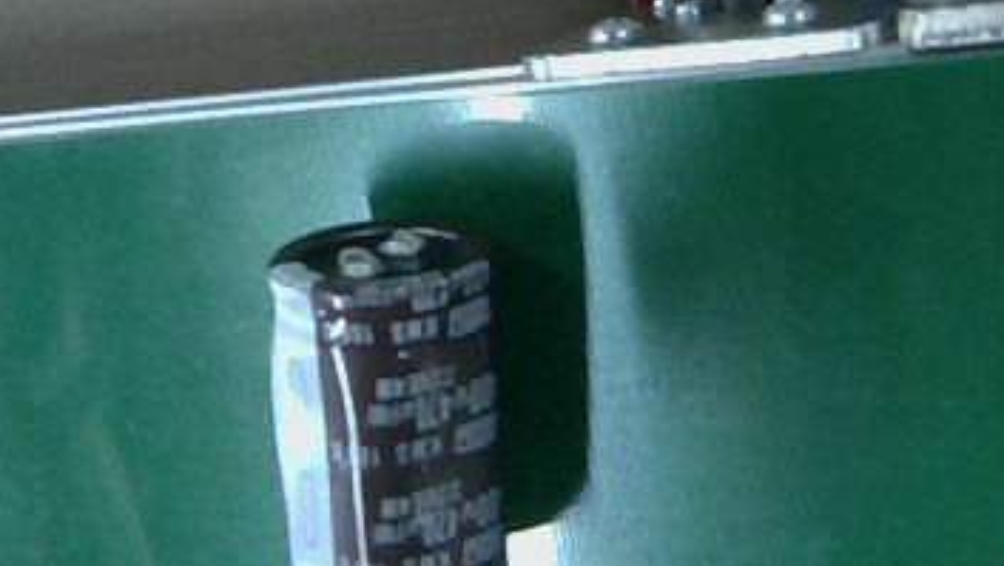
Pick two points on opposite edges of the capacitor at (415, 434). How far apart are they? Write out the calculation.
Actual span: about 3.0 cm
Endpoints: (277, 441), (495, 431)
Span in the image = sqrt((495 - 277)^2 + (441 - 431)^2) = 218 px
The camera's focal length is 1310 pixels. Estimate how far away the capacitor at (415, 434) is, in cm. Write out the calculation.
Distance from the camera = focal length * actual span / span in the image = 1310 * 3.0 / 218 = 18.0 cm
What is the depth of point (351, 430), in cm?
17.1
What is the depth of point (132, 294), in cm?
21.4
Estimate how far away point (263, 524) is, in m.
0.215
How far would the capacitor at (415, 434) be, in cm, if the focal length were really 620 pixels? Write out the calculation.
Distance from the camera = focal length * actual span / span in the image = 620 * 3.0 / 218 = 8.5 cm
